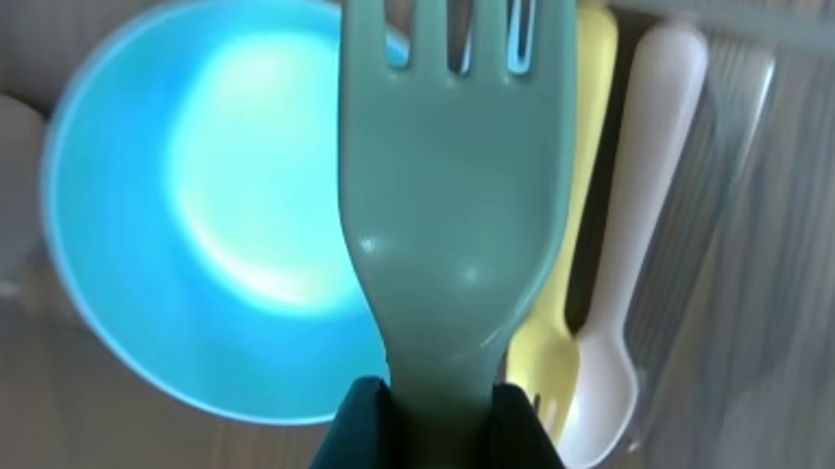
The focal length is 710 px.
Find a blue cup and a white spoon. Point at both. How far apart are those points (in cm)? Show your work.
Blue cup: pixel (190, 166), depth ≈ 22.7 cm
White spoon: pixel (666, 73), depth ≈ 21.8 cm
Difference across the image ≈ 15.2 cm
Depth difference = 22.7 - 21.8 = 0.9 cm
Straight-line distance = sqrt(difference across the image^2 + depth difference^2) = sqrt(15.2^2 + 0.9^2) = 15.2 cm
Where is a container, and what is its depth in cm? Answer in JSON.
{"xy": [16, 443], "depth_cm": 30.2}
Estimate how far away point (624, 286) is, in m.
0.239
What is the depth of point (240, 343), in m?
0.219
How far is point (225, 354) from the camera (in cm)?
21.4
